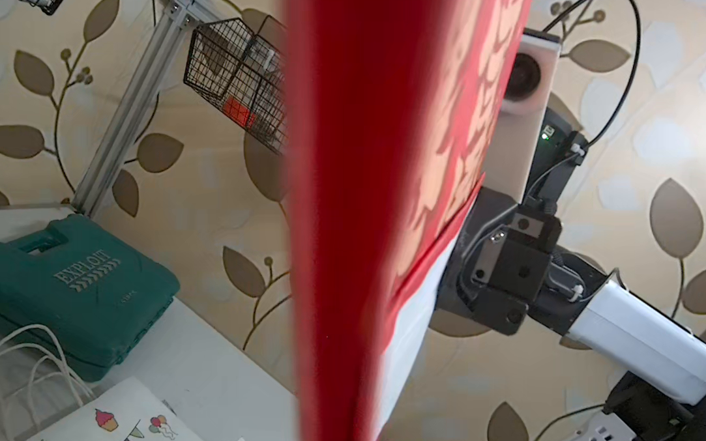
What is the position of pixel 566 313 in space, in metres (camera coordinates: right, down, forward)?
(0.173, 0.072, 0.354)

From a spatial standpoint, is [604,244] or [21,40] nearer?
[21,40]

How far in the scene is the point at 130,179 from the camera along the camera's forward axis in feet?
2.77

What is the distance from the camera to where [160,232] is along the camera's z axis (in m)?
0.84

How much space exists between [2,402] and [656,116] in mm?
904

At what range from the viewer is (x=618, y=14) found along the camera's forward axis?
69.7 cm

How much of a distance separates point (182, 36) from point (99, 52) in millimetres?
147

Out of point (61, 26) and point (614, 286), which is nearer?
point (614, 286)

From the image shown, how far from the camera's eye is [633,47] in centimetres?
69.4

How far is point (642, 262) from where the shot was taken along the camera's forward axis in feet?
2.30

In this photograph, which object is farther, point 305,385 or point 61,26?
point 61,26

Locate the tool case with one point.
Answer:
(63,288)

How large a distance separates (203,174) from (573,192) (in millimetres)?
643

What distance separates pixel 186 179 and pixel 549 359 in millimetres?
717

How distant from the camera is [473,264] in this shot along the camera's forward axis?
24.9cm

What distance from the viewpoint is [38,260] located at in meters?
0.52

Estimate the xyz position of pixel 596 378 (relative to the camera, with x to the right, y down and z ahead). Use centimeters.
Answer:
(40.5, 25.0, 71.7)

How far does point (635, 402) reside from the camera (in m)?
0.43

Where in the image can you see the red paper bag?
[353, 214]
